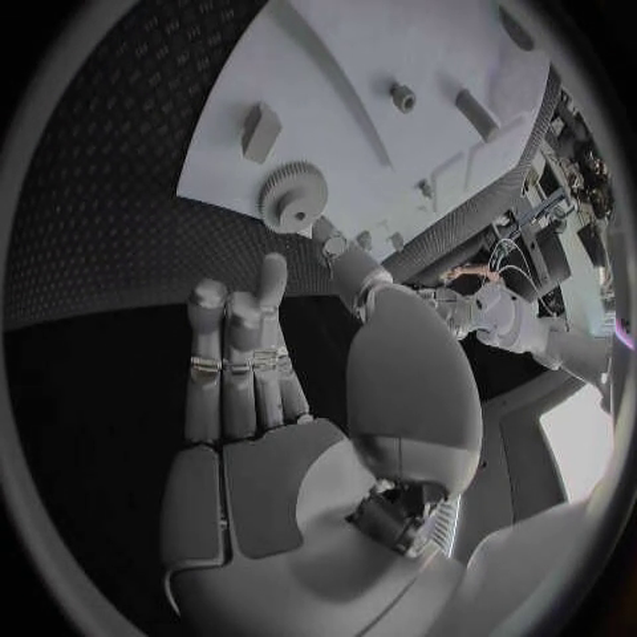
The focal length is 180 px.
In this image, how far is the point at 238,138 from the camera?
0.278ft

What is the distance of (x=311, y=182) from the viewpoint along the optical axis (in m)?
0.128

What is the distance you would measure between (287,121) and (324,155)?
1.65 inches

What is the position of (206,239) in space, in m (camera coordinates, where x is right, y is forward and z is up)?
(-0.103, 0.149, 0.061)

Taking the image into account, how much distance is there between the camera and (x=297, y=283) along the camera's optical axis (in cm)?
32.0

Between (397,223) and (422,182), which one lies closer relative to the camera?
(422,182)

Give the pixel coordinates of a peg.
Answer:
(402, 97)

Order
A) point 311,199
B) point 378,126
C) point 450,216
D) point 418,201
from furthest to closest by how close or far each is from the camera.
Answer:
point 450,216 > point 418,201 > point 311,199 > point 378,126

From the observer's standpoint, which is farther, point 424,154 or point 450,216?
point 450,216

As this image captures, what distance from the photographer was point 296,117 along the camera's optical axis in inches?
3.41

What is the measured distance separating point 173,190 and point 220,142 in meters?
0.049

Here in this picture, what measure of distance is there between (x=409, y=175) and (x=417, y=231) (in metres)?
0.178

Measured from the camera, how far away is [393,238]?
28.7 cm

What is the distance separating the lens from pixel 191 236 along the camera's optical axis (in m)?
0.137

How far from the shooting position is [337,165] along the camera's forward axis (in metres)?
0.132

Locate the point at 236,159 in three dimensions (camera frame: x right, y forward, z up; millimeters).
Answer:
(-52, 97, 86)

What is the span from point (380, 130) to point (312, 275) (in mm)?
228

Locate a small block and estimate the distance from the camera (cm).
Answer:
(259,130), 6.6 cm

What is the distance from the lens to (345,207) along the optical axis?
186 mm
